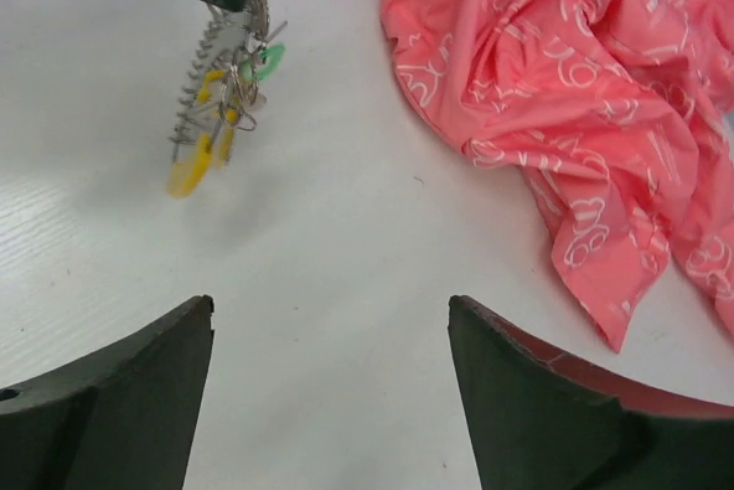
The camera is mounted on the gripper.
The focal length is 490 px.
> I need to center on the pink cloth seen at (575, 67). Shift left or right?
Should be right.
